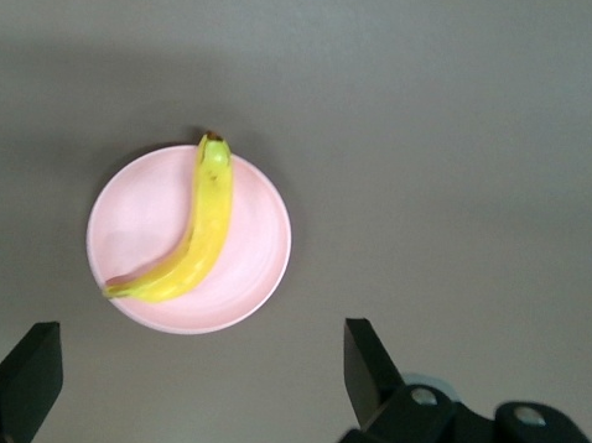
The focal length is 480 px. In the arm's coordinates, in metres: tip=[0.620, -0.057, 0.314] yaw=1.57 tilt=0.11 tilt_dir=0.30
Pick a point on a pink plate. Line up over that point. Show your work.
Pink plate: pixel (141, 208)
Going straight down, the gripper lands at: (209, 157)
Error right in the image ≈ -0.068 m
Error up in the image ≈ -0.060 m
Image right, in the arm's axes = (cos(yaw), sin(yaw)) = (cos(1.57), sin(1.57)) = (0.001, 1.000)
Image up, in the arm's axes = (-sin(yaw), cos(yaw)) = (-1.000, 0.001)
Move = error right × image right + error up × image up = -0.068 × (0.001, 1.000) + (-0.060) × (-1.000, 0.001) = (0.060, -0.068) m
Goal = tip + move = (0.620, -0.057) + (0.060, -0.068) = (0.680, -0.125) m
Length of the move = √(0.060² + (-0.068)²) = 0.091 m
Lined up before the move (within 0.02 m)? 0.091 ≥ 0.02, so no
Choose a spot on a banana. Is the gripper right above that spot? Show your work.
Banana: pixel (186, 266)
Going straight down, the gripper lands at: (209, 157)
Error right in the image ≈ -0.024 m
Error up in the image ≈ -0.111 m
Image right, in the arm's axes = (cos(yaw), sin(yaw)) = (cos(1.57), sin(1.57)) = (0.001, 1.000)
Image up, in the arm's axes = (-sin(yaw), cos(yaw)) = (-1.000, 0.001)
Move = error right × image right + error up × image up = -0.024 × (0.001, 1.000) + (-0.111) × (-1.000, 0.001) = (0.111, -0.024) m
Goal = tip + move = (0.620, -0.057) + (0.111, -0.024) = (0.731, -0.081) m
Length of the move = √(0.111² + (-0.024)²) = 0.114 m
Lined up (within 0.02 m)? 0.114 ≥ 0.02, so no
